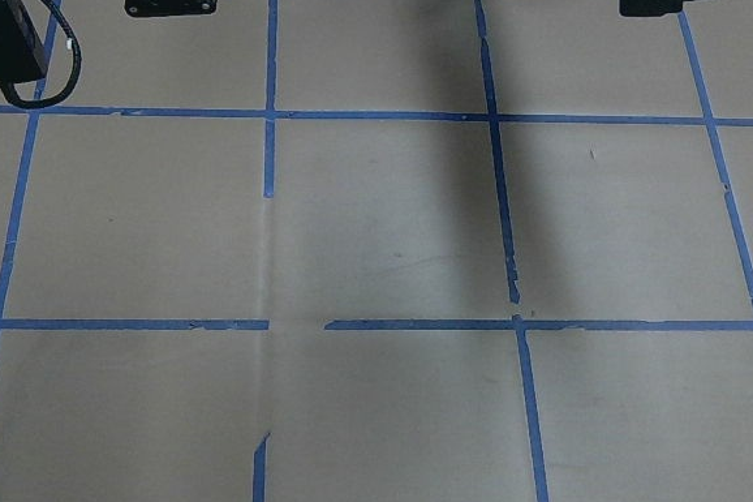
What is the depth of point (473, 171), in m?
0.946
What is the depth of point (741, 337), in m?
0.868
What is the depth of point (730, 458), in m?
0.810
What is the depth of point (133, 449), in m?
0.792
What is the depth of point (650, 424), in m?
0.824
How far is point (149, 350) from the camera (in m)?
0.833
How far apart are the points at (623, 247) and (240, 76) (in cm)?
44.1
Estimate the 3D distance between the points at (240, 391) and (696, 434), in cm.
41.4
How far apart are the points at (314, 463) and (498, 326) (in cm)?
21.6
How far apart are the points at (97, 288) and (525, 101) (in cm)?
49.2
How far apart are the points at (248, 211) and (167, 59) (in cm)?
21.3
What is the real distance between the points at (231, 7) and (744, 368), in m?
0.656
